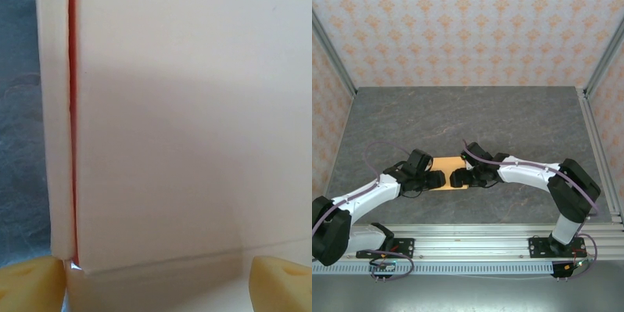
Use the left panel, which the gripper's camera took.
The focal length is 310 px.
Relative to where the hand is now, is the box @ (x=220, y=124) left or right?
Looks like right.
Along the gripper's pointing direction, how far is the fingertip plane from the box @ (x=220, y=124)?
Roughly 0.015 meters ahead of the tips.
